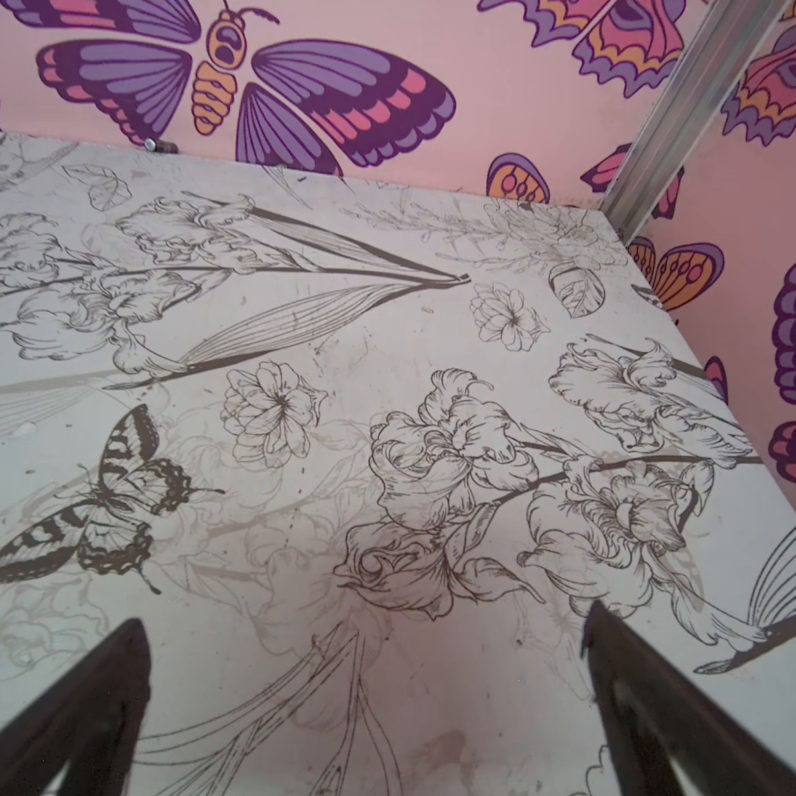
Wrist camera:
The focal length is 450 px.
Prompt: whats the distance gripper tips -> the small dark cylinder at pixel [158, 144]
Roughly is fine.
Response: About 18in straight-line.

